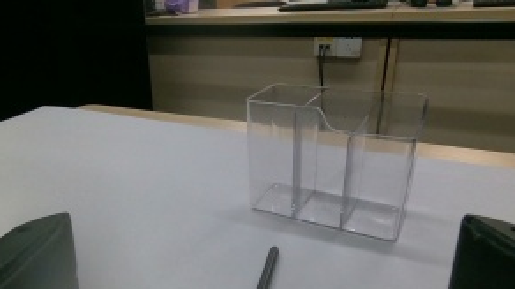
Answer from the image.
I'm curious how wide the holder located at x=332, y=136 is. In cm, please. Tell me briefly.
I'd estimate 12.7 cm.
